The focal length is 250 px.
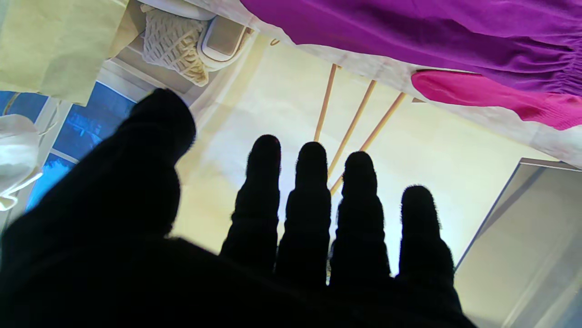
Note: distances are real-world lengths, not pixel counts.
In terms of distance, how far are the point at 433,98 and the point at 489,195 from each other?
0.225 meters

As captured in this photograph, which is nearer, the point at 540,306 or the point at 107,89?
the point at 540,306

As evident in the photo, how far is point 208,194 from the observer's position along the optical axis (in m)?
0.578

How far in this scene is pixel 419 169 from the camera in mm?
489

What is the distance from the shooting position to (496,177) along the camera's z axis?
43.8cm

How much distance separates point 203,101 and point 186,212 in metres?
0.279

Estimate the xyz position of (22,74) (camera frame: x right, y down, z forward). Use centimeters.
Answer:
(-32.8, -10.3, 29.4)

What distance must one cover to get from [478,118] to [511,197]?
16.5 centimetres

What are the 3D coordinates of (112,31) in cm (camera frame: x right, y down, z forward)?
(-26.1, -18.5, 35.3)

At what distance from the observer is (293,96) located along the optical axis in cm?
59.4

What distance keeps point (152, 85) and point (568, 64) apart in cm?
70.1

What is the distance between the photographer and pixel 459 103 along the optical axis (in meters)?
0.345

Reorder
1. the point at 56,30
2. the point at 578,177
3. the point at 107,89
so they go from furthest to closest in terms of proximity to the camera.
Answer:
the point at 107,89, the point at 578,177, the point at 56,30

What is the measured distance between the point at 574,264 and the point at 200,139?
0.752m

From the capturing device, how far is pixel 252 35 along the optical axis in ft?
2.061

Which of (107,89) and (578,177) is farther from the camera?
(107,89)

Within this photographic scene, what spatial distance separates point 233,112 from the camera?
2.058 ft

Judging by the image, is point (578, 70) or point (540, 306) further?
point (540, 306)

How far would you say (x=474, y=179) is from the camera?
0.451 metres

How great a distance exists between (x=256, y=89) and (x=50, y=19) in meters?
0.386

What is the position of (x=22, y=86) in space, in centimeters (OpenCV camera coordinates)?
(-33.3, -9.0, 29.8)

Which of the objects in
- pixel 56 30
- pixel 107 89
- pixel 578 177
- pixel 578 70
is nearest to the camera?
pixel 578 70

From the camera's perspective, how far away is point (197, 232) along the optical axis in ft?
1.872
